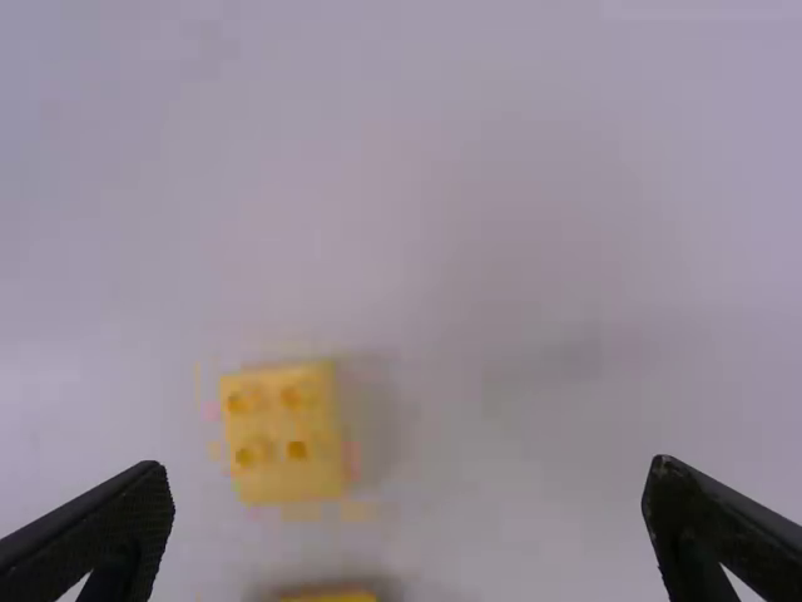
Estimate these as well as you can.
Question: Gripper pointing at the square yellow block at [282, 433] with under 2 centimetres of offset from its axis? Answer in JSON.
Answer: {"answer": false}

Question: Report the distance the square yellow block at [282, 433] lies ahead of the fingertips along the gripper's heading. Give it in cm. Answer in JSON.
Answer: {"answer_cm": 3.9}

